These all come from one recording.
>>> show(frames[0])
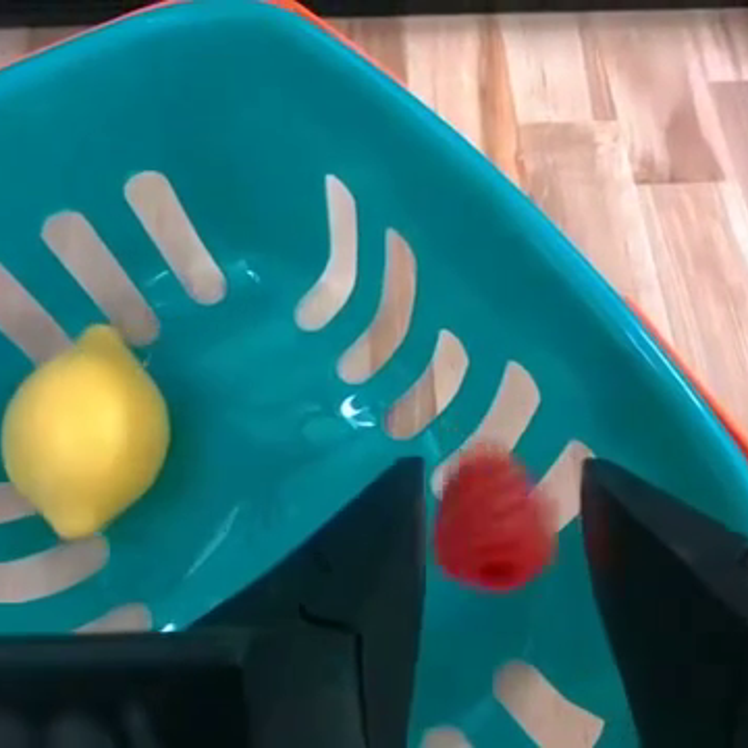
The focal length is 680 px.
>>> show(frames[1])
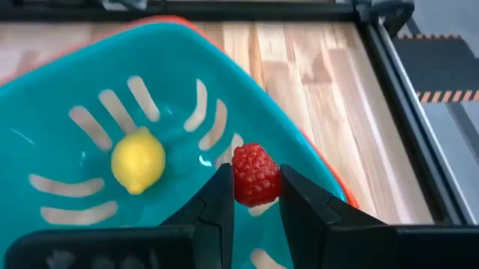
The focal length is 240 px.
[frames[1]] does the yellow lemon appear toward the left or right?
Left
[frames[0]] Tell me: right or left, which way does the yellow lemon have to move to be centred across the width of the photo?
Right
